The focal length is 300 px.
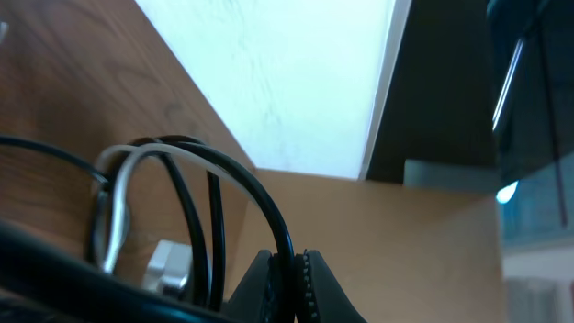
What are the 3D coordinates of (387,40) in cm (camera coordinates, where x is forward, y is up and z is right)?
(41.7, 17.0, 14.1)

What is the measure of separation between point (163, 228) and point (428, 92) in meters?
0.60

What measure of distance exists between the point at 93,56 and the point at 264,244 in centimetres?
73.5

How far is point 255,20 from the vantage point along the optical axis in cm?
42.1

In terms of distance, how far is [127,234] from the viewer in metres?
0.47

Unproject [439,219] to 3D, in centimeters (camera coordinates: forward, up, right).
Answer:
(89.0, -17.6, 45.9)

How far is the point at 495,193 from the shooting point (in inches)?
34.94

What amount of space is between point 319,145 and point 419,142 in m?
0.28

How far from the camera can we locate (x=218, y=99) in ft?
2.15

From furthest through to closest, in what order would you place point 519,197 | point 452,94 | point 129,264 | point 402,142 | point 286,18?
point 519,197, point 402,142, point 452,94, point 129,264, point 286,18

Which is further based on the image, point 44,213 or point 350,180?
point 350,180

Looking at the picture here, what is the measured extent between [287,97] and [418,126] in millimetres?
362

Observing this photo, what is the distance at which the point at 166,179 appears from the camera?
55.6cm

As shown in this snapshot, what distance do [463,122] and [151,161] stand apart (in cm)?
68.5

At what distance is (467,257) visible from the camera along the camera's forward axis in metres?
0.84

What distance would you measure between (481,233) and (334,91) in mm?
661

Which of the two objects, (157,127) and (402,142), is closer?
(157,127)

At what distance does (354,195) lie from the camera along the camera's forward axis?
0.96 metres

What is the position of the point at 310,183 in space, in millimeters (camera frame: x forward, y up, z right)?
(1008, -76, 80)

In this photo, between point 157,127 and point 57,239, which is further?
point 157,127

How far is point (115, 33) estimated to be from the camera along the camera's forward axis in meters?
0.40

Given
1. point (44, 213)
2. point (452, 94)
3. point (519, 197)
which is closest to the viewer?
point (44, 213)

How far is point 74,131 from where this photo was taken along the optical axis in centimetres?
36.0
